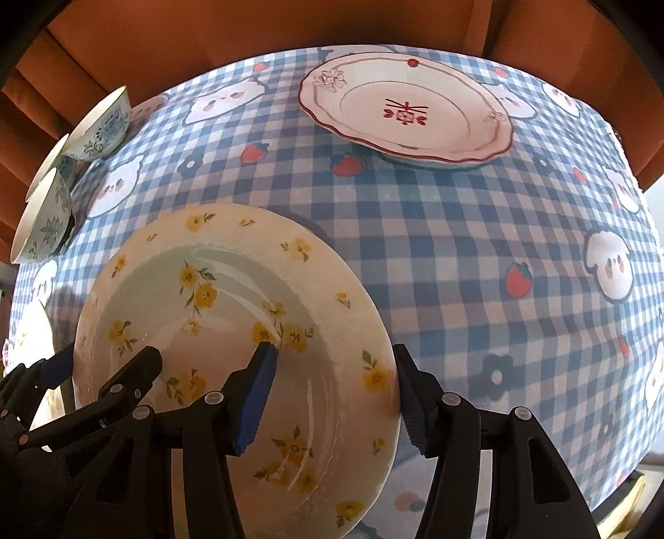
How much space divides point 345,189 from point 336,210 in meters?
0.018

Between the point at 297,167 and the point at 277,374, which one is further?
the point at 297,167

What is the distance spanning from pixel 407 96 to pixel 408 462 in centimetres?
28.3

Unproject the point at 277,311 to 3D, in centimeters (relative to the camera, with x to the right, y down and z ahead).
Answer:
(-2.6, 2.0, 11.8)

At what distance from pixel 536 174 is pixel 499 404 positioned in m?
0.195

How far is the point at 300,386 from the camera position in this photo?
0.353 feet

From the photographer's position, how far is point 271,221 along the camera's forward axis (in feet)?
0.397

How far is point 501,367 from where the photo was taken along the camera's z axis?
118 mm

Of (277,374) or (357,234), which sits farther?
(357,234)

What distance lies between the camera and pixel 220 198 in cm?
17.1

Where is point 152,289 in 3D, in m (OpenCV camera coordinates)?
(-0.107, 0.011, 0.125)

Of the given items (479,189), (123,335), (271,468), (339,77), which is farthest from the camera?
(339,77)

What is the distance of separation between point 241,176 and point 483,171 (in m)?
0.189

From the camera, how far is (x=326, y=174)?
0.561 feet

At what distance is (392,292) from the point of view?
13.9 cm

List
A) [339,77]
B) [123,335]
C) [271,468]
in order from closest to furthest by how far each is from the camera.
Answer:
[271,468] < [123,335] < [339,77]

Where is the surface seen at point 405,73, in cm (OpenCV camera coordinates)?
(7.2, -19.6, 19.1)

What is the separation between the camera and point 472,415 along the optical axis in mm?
61

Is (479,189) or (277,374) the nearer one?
(277,374)

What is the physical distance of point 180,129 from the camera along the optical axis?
21.7cm

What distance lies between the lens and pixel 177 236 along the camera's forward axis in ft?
0.402

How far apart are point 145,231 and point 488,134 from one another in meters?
0.248

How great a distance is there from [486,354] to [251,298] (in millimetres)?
134
